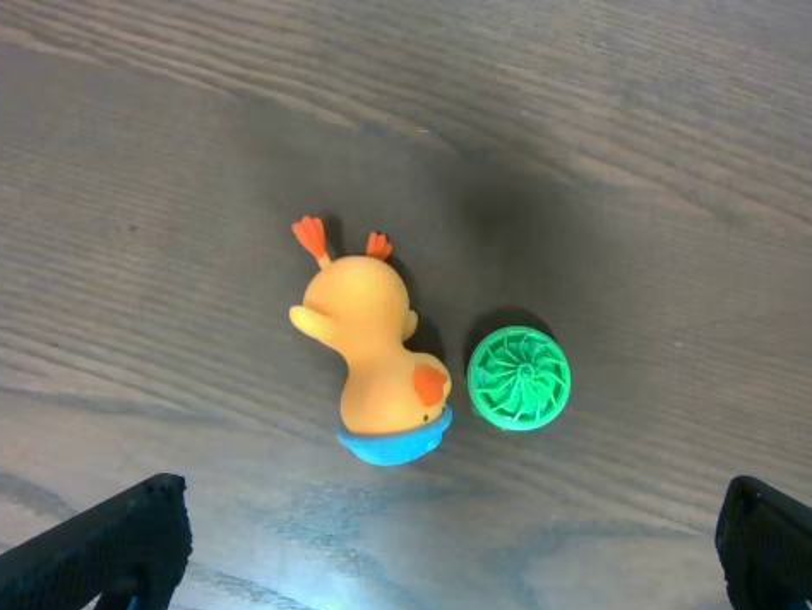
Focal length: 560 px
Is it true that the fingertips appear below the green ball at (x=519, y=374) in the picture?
Yes
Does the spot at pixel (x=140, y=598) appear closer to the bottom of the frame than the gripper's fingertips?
Yes
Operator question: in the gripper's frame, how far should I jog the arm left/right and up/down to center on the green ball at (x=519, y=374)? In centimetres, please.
3.6 cm right, then 7.5 cm down
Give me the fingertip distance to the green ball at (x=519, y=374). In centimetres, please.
18.0 cm
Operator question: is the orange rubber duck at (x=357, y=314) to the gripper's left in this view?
Yes
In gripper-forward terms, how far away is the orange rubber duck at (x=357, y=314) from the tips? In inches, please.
6.3 in
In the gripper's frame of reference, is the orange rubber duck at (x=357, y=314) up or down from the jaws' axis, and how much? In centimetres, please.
4.3 cm down
